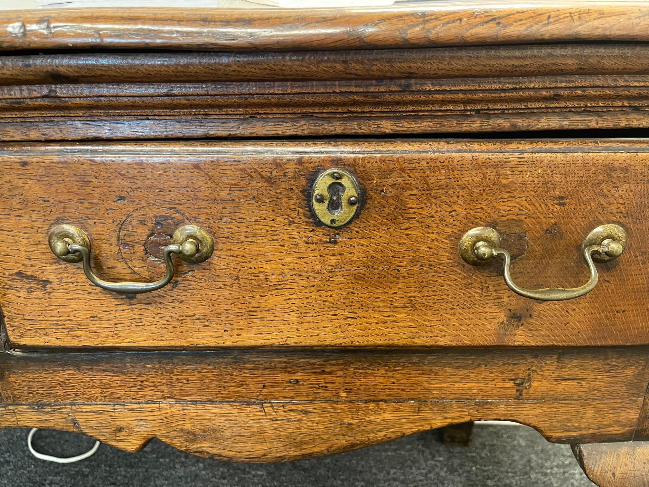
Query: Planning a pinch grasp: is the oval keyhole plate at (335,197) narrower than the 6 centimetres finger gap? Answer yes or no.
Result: yes
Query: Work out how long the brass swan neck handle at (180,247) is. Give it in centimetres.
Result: 10.1 centimetres
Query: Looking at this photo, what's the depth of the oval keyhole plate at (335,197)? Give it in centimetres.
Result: 48.1 centimetres
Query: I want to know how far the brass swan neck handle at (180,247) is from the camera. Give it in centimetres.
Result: 47.2 centimetres
